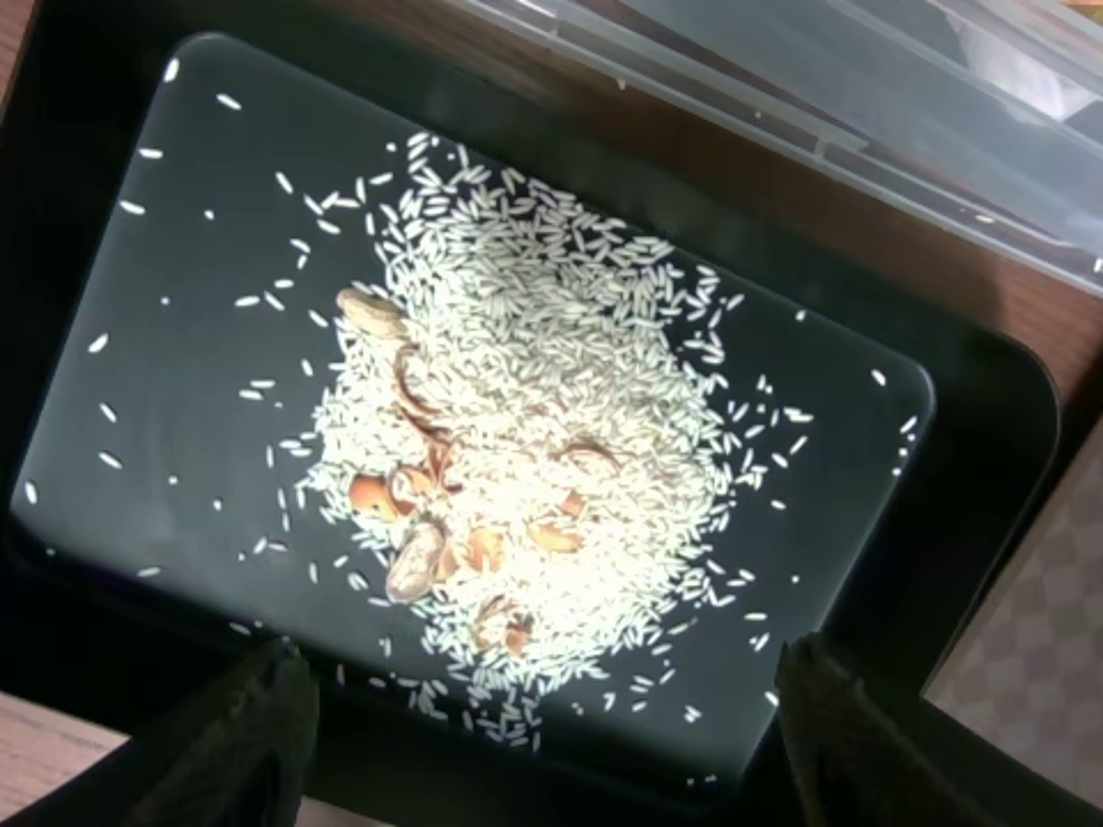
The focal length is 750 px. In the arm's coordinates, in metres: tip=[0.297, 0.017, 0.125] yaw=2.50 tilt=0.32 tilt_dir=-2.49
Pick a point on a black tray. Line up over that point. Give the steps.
Black tray: at (102, 655)
Going straight down, the gripper lands at: (496, 465)
Gap right in the image ~ -0.113 m
Gap up in the image ~ -0.053 m
Image right, in the arm's axes = (cos(yaw), sin(yaw)) = (cos(2.50), sin(2.50)) = (-0.801, 0.598)
Image up, in the arm's axes = (-sin(yaw), cos(yaw)) = (-0.598, -0.801)
Move = gap right * image right + gap up * image up = -0.113 * (-0.801, 0.598) + (-0.053) * (-0.598, -0.801) = (0.122, -0.025) m
Goal = tip + move = (0.297, 0.017) + (0.122, -0.025) = (0.419, -0.008) m
Length of the move = sqrt(0.122**2 + (-0.025)**2) = 0.125 m
Lined up before the move (within 0.02 m)? 0.125 >= 0.02, so no
